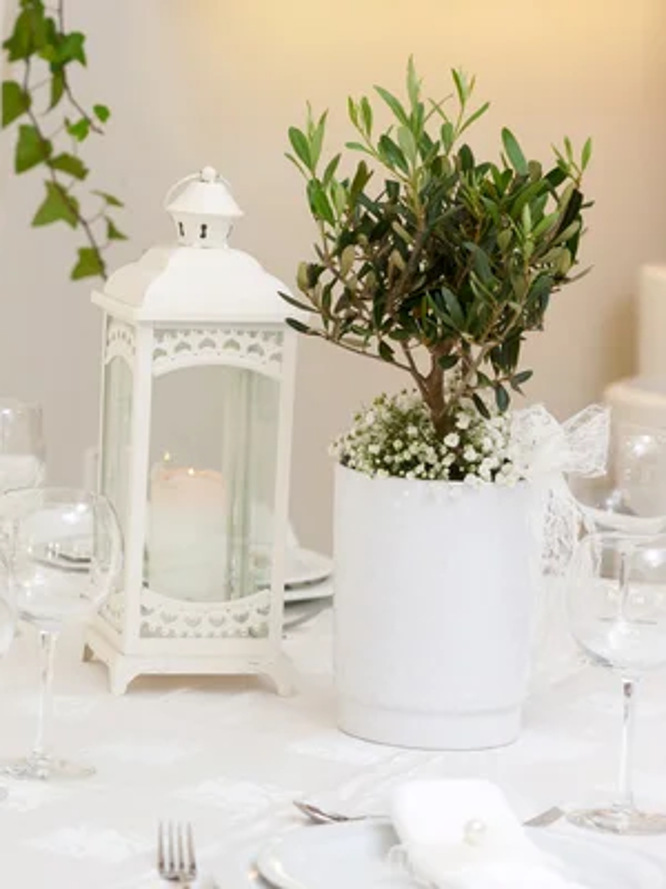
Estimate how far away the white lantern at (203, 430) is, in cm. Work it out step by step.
Edge pixels: (200, 169), (190, 676)
True size ≈ 37.4 cm
Size in the image = √((200 - 190)² + (676 - 169)²) = 507 px
Focal length ≈ 3550 px
Distance from the camera = focal length × true size / size in the image = 3550 × 37.4 / 507 = 261.9 cm
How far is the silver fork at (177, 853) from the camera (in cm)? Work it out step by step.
Edge pixels: (177, 821), (179, 884)
True size ≈ 3.9 cm
Size in the image = √((179 - 177)² + (884 - 821)²) = 63 px
Distance from the camera = focal length × true size / size in the image = 3550 × 3.9 / 63 = 219.8 cm
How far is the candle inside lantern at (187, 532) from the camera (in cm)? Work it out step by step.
Edge pixels: (186, 466), (184, 600)
True size ≈ 9.9 cm
Size in the image = √((186 - 184)² + (600 - 466)²) = 134 px
Distance from the camera = focal length × true size / size in the image = 3550 × 9.9 / 134 = 262.3 cm
